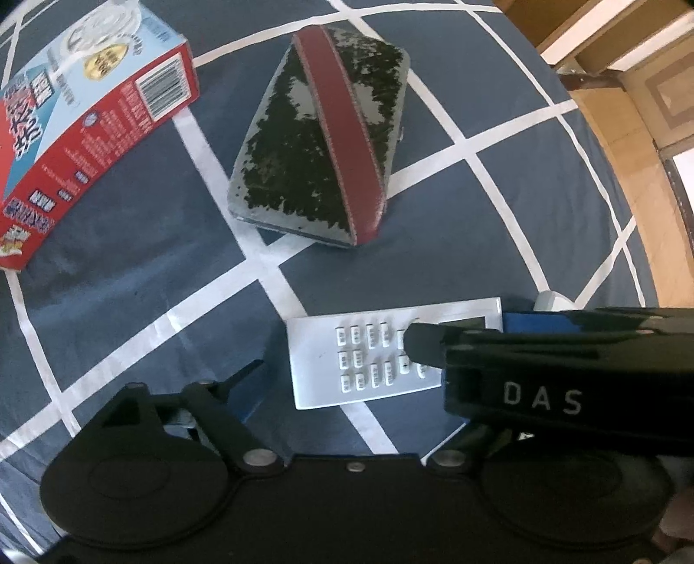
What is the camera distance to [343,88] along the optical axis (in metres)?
0.159

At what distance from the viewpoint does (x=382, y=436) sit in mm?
166

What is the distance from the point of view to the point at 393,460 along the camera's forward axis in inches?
2.40

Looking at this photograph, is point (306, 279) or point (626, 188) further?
point (626, 188)

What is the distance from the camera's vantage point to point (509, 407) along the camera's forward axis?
0.070 metres

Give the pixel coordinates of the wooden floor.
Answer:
(629,152)

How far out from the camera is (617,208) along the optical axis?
255mm

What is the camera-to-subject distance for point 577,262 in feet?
0.728

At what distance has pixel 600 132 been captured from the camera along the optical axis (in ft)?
4.788

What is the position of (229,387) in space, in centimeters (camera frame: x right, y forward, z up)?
(-4.6, 10.9, -3.7)

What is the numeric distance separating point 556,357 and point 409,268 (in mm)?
121

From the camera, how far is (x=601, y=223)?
0.789 feet

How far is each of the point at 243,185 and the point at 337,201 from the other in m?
0.046

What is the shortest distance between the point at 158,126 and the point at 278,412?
0.181 meters

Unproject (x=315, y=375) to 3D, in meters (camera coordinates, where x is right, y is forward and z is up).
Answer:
(-0.019, 0.144, -0.041)

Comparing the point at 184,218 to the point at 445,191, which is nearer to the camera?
the point at 184,218

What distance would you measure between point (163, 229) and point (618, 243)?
38.2 centimetres

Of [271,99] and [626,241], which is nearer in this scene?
[271,99]
